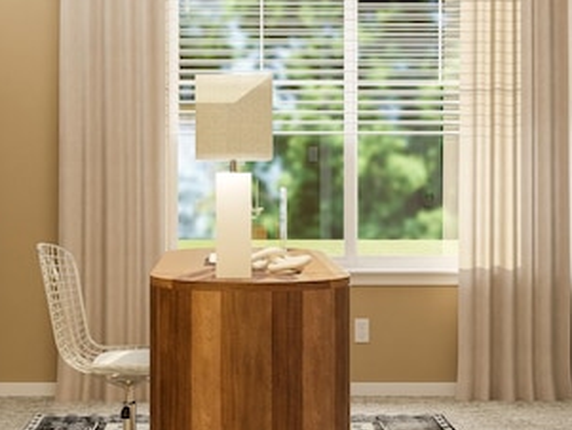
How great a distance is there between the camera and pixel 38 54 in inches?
208

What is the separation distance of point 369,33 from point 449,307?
4.82 ft

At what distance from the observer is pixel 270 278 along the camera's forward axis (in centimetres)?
298

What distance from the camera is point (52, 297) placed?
387 centimetres

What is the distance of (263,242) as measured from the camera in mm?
5345

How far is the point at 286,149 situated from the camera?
542cm

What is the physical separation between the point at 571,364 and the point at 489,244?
740 millimetres

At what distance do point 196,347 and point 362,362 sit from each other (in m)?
2.64

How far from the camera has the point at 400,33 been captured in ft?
17.8

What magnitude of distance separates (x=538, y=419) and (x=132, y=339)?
1.98 m

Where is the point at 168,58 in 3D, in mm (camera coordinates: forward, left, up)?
(5288, 600, 799)

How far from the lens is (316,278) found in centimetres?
299

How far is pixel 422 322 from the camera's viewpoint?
17.9 ft

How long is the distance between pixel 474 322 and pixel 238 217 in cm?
262

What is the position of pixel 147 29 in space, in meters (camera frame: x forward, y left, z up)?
(5.19, 0.69, 0.93)

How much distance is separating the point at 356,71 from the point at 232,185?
2.56 meters

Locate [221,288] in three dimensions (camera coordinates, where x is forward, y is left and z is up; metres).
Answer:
(2.90, 0.18, -0.20)

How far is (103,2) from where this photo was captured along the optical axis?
5.17 m
